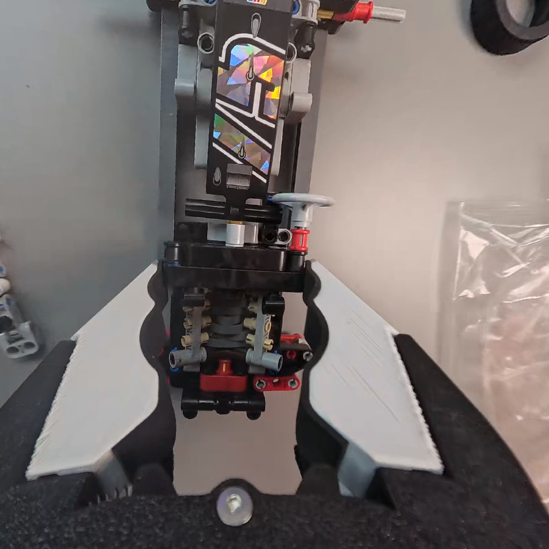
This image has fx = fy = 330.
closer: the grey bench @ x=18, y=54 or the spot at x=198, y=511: spot at x=198, y=511
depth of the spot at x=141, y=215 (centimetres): 15.9
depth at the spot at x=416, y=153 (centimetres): 19.1
